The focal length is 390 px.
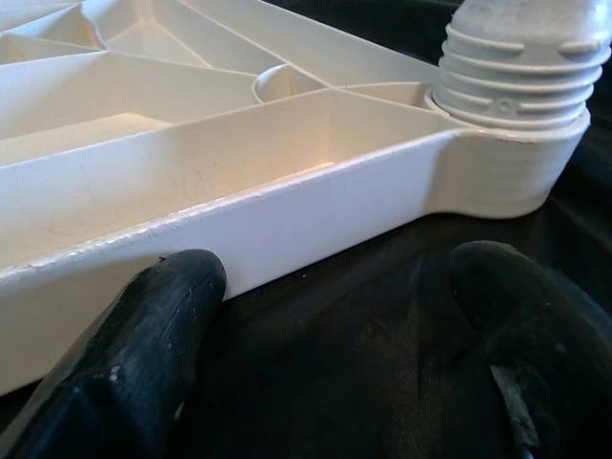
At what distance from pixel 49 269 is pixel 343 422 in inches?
2.72

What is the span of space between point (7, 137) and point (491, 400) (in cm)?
23.2

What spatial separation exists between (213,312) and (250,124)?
7.7 cm

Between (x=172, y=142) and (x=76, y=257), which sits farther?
(x=172, y=142)

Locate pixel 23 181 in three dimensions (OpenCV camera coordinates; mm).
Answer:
(-84, -13, 114)

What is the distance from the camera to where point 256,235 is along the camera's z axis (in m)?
0.104

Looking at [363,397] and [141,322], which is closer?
[141,322]

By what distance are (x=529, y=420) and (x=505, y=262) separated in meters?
0.029

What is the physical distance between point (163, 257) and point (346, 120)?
9.2cm

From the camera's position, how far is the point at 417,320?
0.344 feet

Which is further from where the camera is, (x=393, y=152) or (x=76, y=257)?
(x=393, y=152)

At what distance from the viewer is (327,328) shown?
0.343 ft

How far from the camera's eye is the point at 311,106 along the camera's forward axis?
15.0 centimetres

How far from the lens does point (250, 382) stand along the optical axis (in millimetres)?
92

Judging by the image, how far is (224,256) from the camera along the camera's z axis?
102 mm

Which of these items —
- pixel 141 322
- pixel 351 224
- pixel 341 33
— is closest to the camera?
pixel 141 322

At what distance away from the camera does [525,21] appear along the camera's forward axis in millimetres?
111

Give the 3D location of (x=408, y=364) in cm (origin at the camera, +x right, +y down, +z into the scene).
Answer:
(2.5, 3.5, 9.4)

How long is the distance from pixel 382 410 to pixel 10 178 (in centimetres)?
12.1

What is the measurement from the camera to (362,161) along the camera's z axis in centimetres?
11.0

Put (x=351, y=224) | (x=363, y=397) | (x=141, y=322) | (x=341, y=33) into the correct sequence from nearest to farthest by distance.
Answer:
(x=141, y=322)
(x=363, y=397)
(x=351, y=224)
(x=341, y=33)

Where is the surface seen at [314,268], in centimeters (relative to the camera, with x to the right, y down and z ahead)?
(0.3, 1.4, 12.3)

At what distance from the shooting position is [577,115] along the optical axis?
0.408ft
